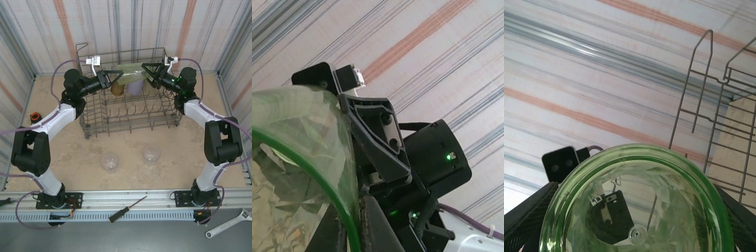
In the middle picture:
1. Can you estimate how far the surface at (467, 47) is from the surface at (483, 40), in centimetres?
3.8 centimetres or so.
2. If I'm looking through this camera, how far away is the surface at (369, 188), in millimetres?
238 millimetres.
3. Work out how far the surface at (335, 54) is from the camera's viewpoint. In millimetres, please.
It's 719 millimetres away.
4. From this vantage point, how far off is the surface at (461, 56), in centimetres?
Looks like 70.5 centimetres.
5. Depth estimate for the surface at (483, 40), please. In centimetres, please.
Approximately 69.8 centimetres.
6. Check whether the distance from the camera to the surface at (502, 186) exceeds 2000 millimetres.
no
